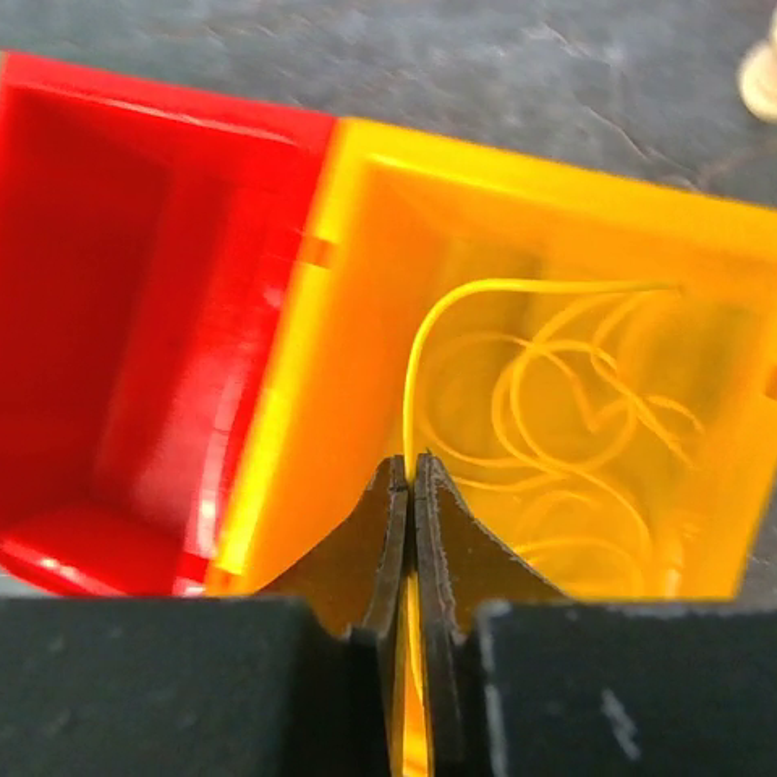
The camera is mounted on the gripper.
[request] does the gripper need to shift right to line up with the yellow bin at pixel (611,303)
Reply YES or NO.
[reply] YES
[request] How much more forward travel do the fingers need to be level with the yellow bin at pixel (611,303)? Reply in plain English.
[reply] Close to 0.081 m.
